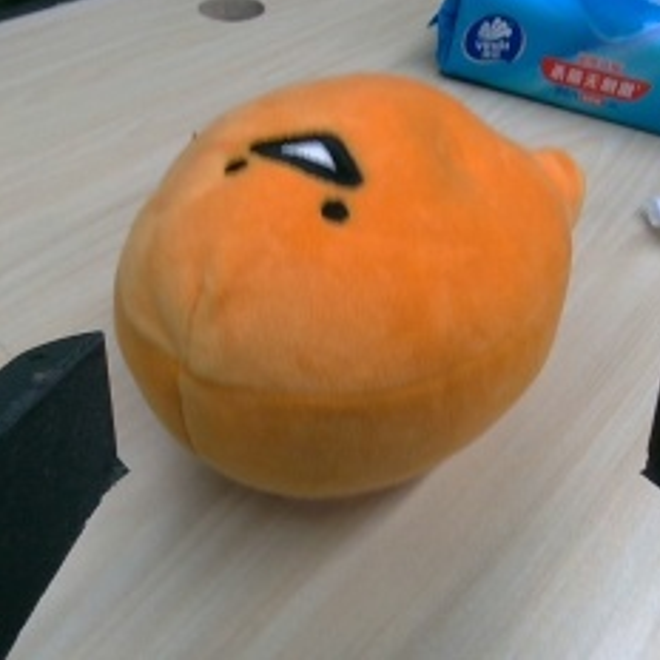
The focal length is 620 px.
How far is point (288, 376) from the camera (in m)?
0.127
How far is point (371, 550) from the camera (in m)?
0.188
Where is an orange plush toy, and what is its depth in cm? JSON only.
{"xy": [345, 263], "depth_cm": 12.7}
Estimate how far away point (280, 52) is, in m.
0.414
